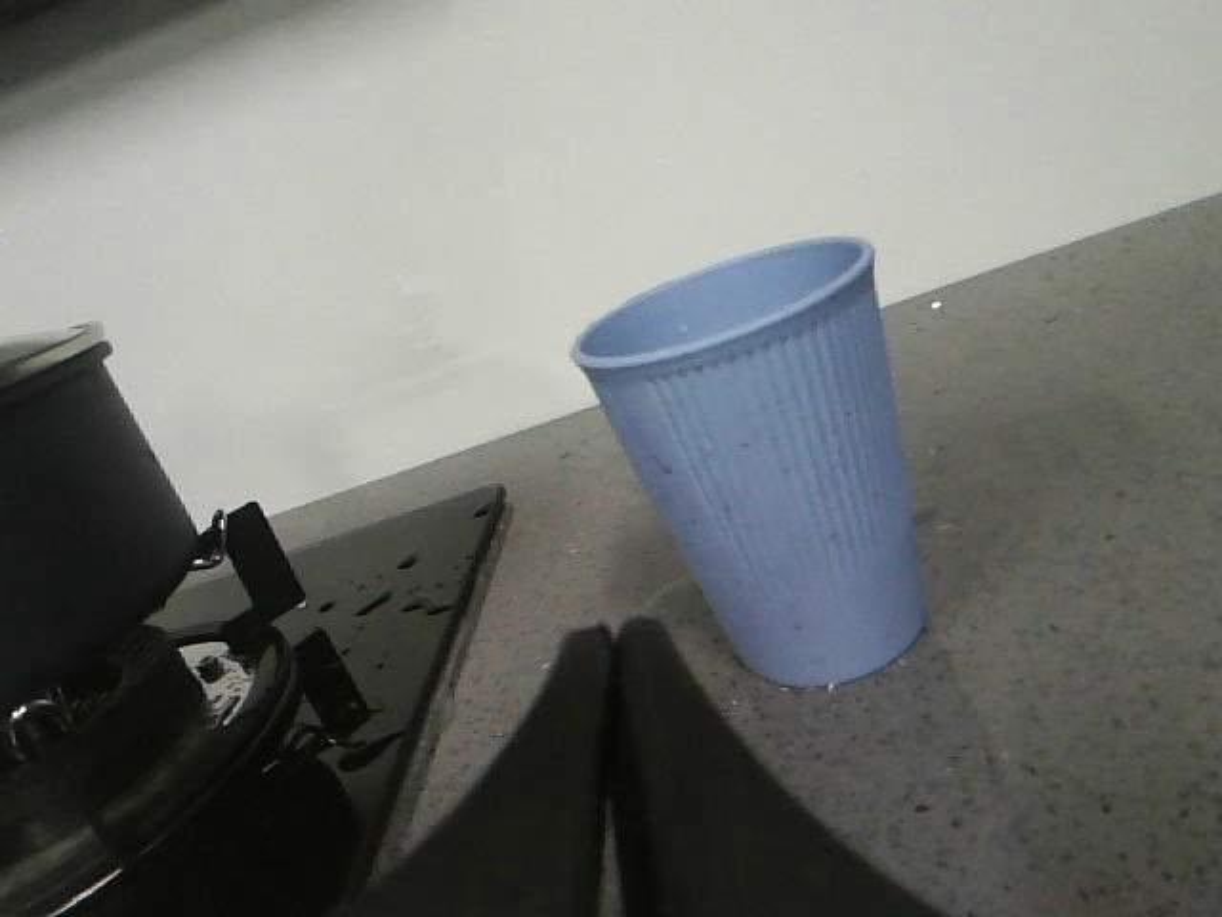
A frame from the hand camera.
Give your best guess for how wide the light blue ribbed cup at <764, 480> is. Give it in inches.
Somewhere near 2.6 inches.

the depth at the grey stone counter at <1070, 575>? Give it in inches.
10.3 inches.

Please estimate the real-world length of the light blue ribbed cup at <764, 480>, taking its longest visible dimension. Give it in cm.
Best guess, 12.5 centimetres.

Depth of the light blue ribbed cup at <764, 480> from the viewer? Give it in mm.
The light blue ribbed cup at <764, 480> sits about 224 millimetres away.

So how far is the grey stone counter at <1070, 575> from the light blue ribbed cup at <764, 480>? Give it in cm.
It's about 10.2 centimetres.

